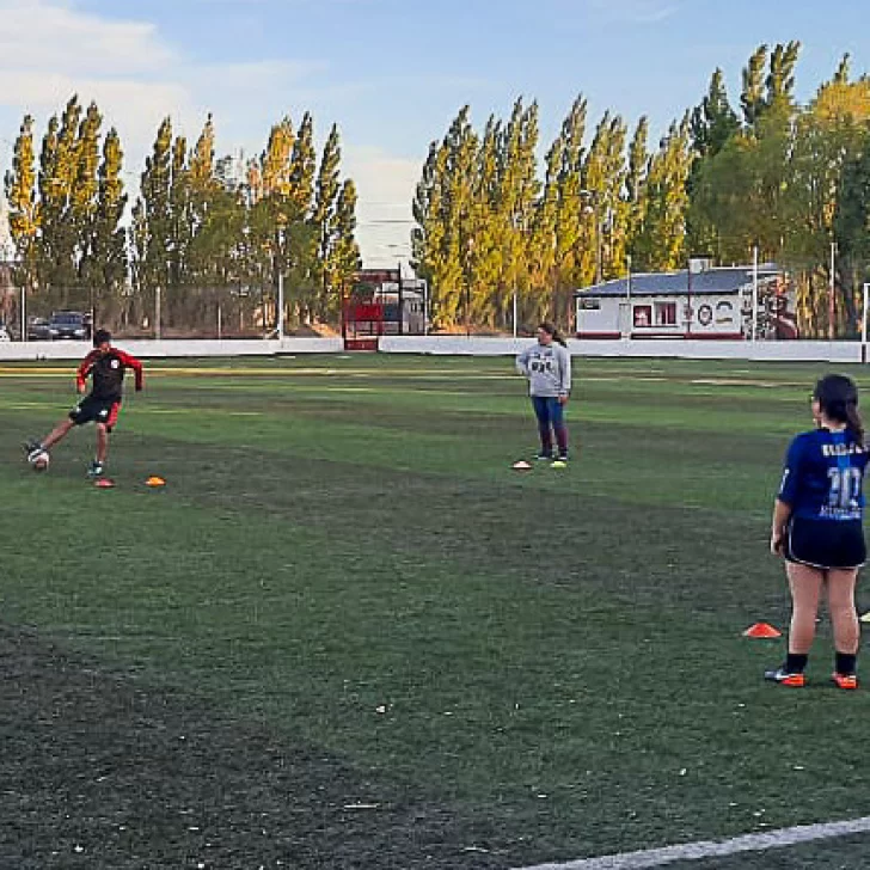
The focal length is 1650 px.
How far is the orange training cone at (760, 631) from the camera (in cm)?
900.4
